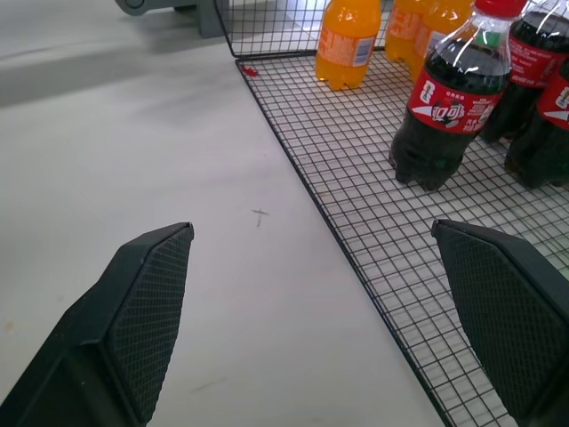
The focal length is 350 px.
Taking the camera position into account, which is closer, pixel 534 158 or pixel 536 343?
pixel 536 343

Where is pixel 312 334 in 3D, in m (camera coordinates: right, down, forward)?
(0.020, 0.075, 0.218)

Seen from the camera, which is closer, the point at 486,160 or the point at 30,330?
the point at 30,330

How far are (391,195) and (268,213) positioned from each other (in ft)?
0.371

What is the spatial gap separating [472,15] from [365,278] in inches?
7.61

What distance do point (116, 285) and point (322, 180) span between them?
10.17 inches

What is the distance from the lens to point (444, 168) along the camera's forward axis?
29.5 cm

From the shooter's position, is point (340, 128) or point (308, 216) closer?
point (308, 216)

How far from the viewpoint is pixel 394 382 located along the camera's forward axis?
0.203m

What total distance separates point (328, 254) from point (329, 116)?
180mm

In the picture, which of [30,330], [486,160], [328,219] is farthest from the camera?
[486,160]

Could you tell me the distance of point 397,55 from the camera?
468 millimetres

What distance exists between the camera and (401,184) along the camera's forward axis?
32.0 cm

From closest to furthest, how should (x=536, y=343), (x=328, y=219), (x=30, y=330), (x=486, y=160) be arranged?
(x=536, y=343), (x=30, y=330), (x=328, y=219), (x=486, y=160)

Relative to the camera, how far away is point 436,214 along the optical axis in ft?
0.983

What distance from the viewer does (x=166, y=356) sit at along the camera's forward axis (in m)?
0.078

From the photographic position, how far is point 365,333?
22.2cm

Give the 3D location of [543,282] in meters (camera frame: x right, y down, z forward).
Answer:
(0.049, 0.013, 0.064)

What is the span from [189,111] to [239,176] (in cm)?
10.6

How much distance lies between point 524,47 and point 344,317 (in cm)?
27.9

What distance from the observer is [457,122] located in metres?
0.257

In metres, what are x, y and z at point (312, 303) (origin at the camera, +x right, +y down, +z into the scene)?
(0.021, 0.059, 0.231)

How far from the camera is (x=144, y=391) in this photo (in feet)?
0.218
